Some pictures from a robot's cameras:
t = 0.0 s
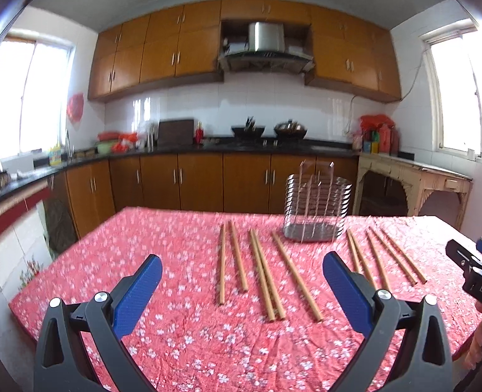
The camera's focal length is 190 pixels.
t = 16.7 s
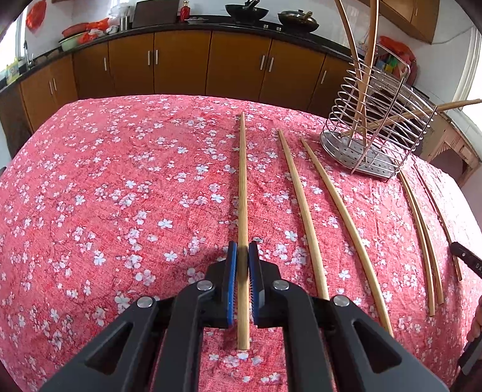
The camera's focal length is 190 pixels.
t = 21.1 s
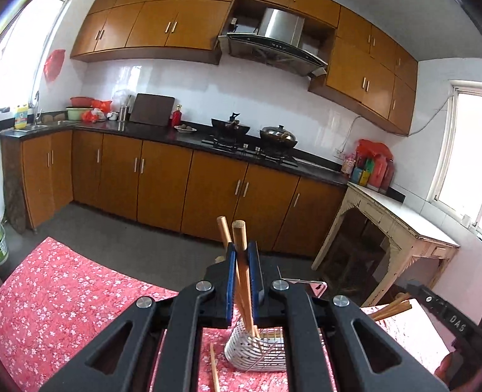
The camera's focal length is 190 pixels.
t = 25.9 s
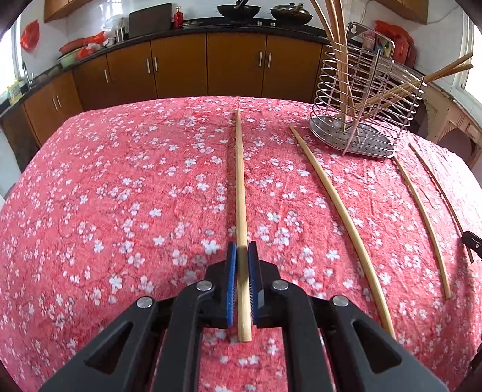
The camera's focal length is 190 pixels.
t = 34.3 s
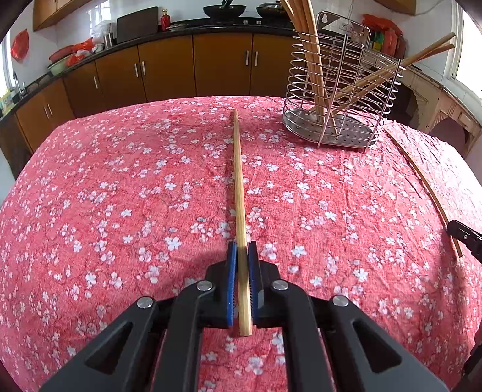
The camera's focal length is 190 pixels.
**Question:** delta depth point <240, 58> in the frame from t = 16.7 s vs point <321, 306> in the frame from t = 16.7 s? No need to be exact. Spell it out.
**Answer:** ninety-three centimetres

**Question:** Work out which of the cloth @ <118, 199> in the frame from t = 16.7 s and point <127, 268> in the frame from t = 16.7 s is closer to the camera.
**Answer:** point <127, 268> in the frame from t = 16.7 s

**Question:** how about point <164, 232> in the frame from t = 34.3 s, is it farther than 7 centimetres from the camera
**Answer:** yes

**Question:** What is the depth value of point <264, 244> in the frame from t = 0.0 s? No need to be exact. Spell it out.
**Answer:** forty centimetres

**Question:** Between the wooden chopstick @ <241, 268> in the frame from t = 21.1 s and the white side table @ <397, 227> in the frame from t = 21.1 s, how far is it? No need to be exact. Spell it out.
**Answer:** one hundred centimetres

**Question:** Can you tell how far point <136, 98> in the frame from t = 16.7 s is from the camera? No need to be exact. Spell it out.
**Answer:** twenty-six centimetres

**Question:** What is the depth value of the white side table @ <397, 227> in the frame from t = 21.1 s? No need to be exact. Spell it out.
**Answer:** seventy-two centimetres

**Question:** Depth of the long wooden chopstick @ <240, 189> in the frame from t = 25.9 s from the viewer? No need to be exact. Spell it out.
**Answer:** sixteen centimetres

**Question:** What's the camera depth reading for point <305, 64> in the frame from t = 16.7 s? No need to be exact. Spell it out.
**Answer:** one hundred centimetres

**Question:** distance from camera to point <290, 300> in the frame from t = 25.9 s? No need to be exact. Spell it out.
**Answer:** seven centimetres

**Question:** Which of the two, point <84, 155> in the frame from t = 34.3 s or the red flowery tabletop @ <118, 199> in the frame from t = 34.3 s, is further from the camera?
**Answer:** point <84, 155> in the frame from t = 34.3 s

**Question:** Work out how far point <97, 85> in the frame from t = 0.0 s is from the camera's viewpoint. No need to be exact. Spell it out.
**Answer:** one hundred forty-eight centimetres

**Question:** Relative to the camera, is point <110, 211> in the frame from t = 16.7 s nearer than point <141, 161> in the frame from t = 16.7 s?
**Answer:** yes

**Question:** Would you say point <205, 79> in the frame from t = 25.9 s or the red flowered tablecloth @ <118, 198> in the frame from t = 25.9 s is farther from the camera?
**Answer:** point <205, 79> in the frame from t = 25.9 s

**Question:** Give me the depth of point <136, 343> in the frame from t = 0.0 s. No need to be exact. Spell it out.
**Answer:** fifteen centimetres

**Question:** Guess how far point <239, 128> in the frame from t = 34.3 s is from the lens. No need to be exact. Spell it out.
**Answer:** twenty-three centimetres

